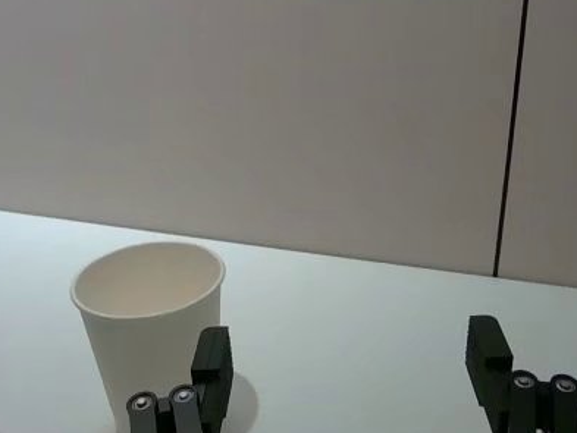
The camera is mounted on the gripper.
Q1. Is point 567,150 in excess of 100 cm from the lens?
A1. no

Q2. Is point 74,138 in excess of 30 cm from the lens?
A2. yes

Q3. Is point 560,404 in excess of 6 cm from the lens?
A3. yes

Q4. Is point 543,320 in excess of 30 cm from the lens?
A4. yes

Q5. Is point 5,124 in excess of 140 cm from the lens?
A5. no

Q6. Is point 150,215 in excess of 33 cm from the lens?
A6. yes

